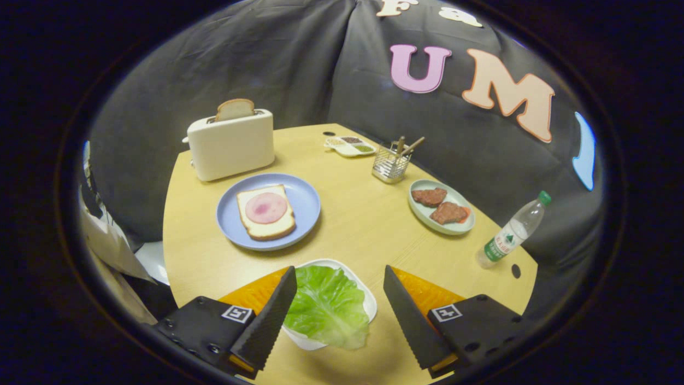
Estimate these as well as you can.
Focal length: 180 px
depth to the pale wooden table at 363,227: 0.357 metres
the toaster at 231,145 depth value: 0.348 metres
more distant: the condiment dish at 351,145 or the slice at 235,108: The condiment dish
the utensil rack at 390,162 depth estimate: 0.463 metres
